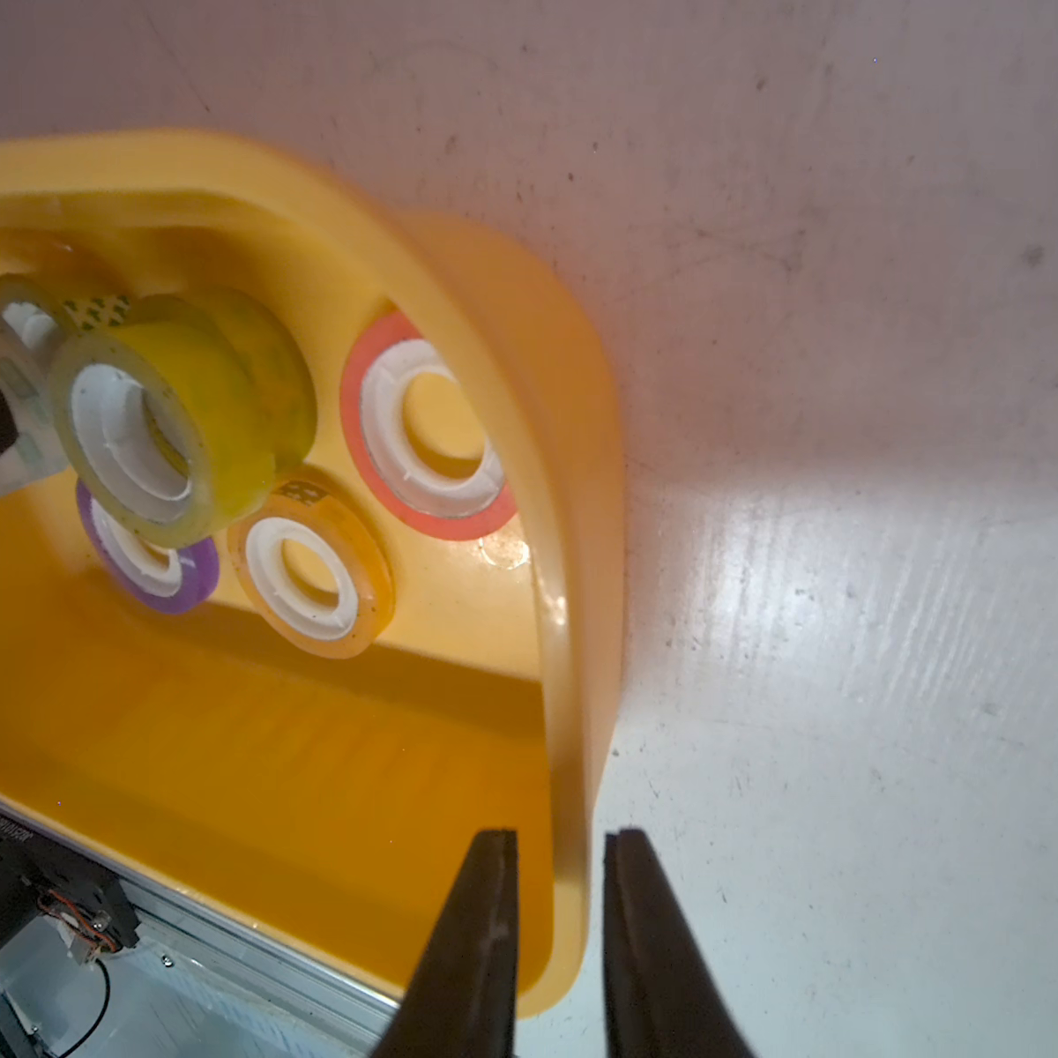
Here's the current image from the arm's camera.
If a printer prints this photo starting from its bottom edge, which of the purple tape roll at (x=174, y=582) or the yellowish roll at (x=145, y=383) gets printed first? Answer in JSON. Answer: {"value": "the purple tape roll"}
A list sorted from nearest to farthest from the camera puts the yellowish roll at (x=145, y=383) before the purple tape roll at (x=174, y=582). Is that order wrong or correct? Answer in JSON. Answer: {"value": "correct"}
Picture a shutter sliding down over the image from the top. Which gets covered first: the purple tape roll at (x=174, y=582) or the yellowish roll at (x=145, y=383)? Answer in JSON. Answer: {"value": "the yellowish roll"}
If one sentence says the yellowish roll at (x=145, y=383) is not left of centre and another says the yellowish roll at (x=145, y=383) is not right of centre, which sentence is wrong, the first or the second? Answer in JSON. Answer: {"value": "the first"}
